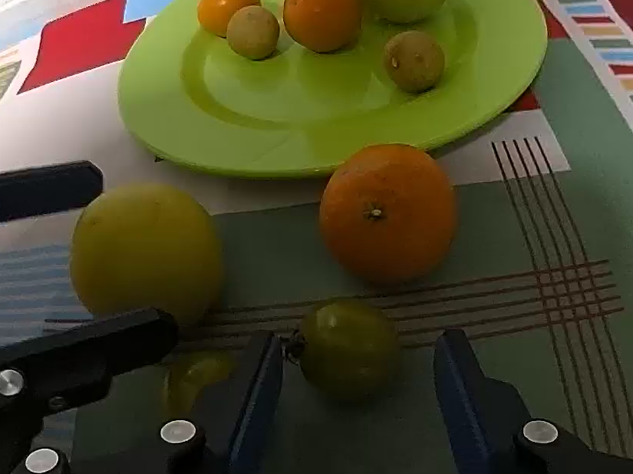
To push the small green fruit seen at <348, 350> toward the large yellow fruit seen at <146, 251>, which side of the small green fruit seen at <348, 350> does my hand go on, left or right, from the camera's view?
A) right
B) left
A
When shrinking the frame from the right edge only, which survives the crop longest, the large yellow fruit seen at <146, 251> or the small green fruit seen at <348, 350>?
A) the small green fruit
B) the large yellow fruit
B
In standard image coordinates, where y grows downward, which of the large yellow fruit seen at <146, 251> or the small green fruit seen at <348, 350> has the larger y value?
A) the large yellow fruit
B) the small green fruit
B
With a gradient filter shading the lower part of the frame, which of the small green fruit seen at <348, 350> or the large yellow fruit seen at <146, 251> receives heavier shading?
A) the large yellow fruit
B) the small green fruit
B
